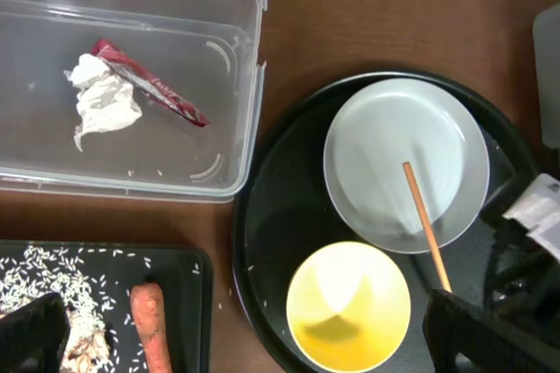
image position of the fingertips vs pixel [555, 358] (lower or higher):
higher
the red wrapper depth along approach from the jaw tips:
29.2 cm
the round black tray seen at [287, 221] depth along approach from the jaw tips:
26.0 cm
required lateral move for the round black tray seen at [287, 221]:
right
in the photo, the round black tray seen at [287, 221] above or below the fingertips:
above
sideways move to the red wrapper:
left by 11.7 cm
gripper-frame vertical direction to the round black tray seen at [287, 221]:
down
